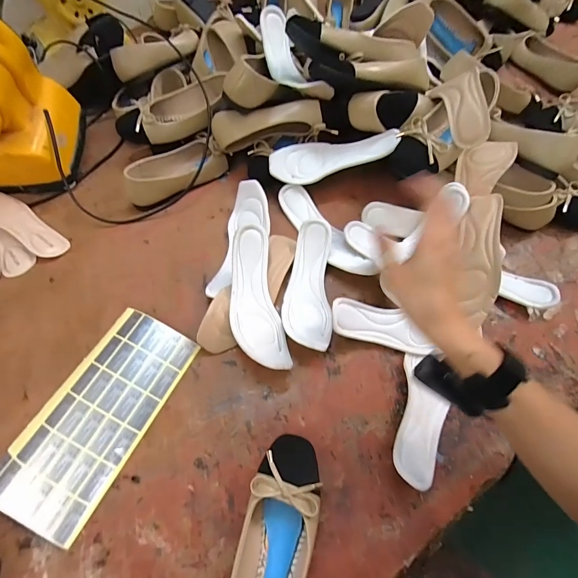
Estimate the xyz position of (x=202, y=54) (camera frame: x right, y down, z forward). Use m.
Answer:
(-0.168, -0.456, 0.653)

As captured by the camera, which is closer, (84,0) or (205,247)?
(205,247)

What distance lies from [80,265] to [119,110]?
1.034 feet

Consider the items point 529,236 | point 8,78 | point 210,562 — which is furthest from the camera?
point 529,236

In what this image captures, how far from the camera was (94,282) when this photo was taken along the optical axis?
0.501 m

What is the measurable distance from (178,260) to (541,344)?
554 mm

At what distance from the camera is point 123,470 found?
39.4 cm

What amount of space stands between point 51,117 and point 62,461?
52.7cm

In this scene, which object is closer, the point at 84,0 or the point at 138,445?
the point at 138,445

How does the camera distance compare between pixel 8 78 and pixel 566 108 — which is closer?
pixel 8 78

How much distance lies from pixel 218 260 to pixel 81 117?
0.392m

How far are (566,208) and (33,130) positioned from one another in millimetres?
881

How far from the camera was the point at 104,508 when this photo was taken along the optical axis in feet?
1.237

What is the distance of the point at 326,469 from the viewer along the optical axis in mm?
406

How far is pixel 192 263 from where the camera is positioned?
52.4 centimetres

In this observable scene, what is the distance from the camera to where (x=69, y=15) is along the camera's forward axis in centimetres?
64.5

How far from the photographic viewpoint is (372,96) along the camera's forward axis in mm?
520

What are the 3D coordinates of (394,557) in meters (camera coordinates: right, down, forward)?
(0.115, 0.293, 0.367)

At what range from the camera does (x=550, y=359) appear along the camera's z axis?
1.566ft

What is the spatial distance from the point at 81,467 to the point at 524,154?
0.765m

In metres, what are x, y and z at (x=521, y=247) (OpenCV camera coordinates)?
(0.395, -0.070, 0.572)

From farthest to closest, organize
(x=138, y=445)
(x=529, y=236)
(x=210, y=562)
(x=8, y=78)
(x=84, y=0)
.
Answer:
(x=84, y=0), (x=529, y=236), (x=8, y=78), (x=138, y=445), (x=210, y=562)

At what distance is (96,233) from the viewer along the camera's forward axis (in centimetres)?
55.6
